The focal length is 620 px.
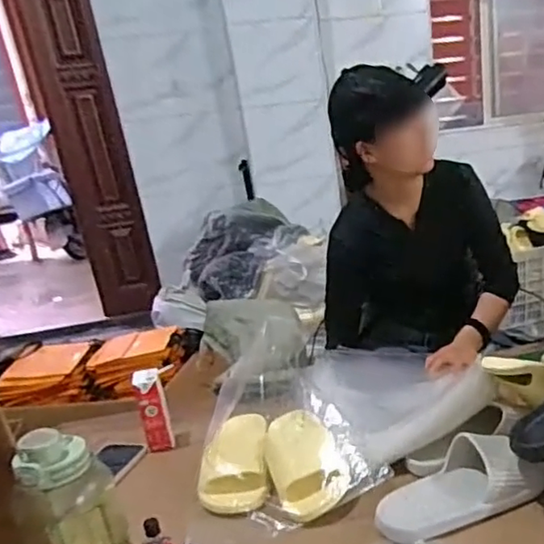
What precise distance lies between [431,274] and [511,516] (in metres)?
0.851

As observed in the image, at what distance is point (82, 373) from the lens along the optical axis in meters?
2.519

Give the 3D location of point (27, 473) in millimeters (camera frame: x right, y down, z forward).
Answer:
(-252, 219, 699)

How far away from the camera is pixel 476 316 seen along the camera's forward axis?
4.554 feet

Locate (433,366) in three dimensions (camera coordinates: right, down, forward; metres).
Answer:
(0.341, 0.199, 1.247)

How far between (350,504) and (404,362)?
1.685 feet

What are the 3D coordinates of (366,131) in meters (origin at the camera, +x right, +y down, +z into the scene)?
(0.216, -0.298, 1.372)

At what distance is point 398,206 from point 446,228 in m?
0.160

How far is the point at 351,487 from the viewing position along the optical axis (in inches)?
32.83

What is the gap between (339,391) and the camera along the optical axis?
1133 mm

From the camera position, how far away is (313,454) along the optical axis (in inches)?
34.19

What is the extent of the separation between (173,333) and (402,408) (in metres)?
1.593

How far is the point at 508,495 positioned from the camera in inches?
30.33

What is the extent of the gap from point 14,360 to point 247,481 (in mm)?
2006

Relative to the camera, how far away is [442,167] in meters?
1.491

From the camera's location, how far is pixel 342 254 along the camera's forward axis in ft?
5.049

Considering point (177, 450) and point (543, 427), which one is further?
point (177, 450)

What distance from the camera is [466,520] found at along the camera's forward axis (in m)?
0.756

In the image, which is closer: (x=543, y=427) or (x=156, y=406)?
(x=543, y=427)

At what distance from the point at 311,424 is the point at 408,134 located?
2.430ft
